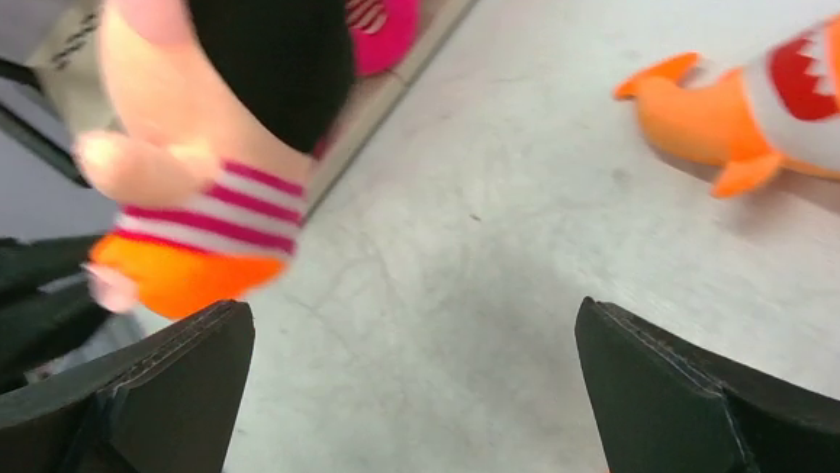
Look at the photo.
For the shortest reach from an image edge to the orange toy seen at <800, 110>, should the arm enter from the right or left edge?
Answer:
Right.
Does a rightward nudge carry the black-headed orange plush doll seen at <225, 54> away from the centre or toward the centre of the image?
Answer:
Toward the centre.
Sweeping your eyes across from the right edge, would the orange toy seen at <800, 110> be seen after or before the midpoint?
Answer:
Before.
